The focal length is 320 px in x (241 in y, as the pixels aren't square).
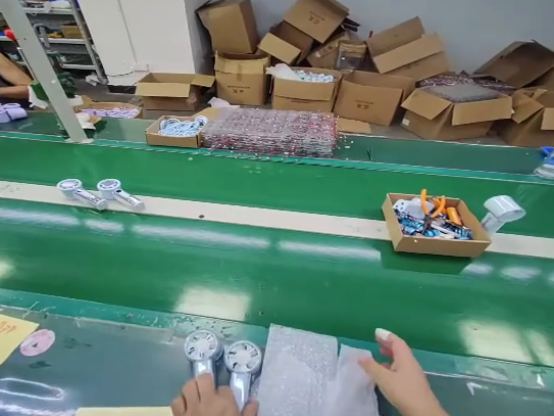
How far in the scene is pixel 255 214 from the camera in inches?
35.32

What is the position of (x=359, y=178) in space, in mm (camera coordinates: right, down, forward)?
(317, -156, 1252)

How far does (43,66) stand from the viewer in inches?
34.82

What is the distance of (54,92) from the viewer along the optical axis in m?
0.963

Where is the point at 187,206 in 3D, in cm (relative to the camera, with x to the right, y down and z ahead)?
(-25.4, -1.1, 89.0)

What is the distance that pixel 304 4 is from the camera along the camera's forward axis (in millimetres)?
2902

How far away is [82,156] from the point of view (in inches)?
47.91

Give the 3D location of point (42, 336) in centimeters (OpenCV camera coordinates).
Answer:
(-42.0, 30.0, 58.1)

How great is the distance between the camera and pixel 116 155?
3.940 ft

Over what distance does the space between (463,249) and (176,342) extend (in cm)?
68.6

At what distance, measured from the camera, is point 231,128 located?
1.100m

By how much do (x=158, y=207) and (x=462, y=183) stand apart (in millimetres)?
1140

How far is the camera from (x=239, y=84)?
300.7cm

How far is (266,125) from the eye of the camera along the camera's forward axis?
111.5cm

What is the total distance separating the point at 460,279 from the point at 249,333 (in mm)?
517
